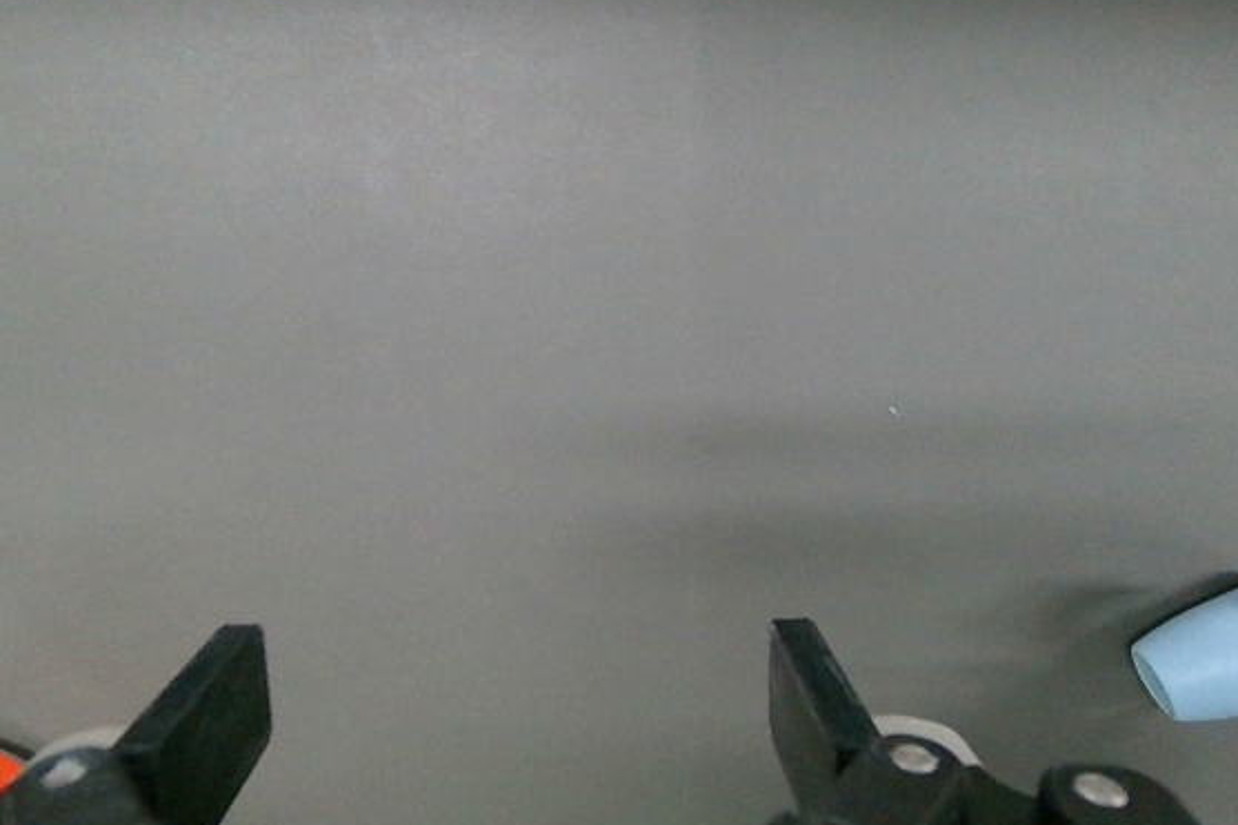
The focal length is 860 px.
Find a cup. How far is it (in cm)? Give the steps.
Position in the image: (1212, 657)
Edges: (1202, 600), (1219, 719)
Span in pixels = √((1219 − 1202)² + (719 − 600)²) = 120 px
True span ≈ 7.7 cm
Depth = focal length × true span / span in pixels = 860 × 7.7 / 120 = 55.2 cm
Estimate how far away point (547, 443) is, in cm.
59.7
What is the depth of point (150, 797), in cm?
11.2
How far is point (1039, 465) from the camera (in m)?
0.595
